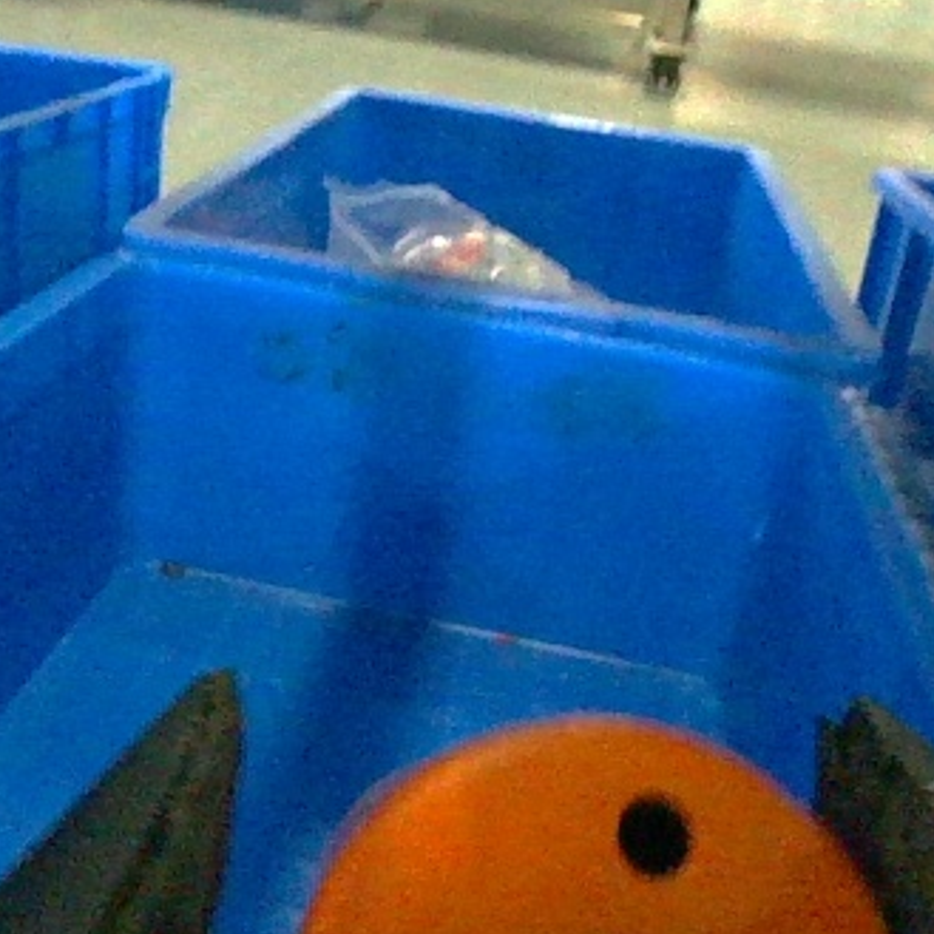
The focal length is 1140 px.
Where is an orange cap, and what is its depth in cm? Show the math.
Pixel: (594, 898)
Opposite edges: (319, 884), (864, 884)
Apparent size = 864 - 319 = 545 px
True size ~ 3.9 cm
Depth = focal length * true size / apparent size = 1140 * 3.9 / 545 = 8.2 cm
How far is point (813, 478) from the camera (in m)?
0.451
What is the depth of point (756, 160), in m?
0.832
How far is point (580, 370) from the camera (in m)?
0.500
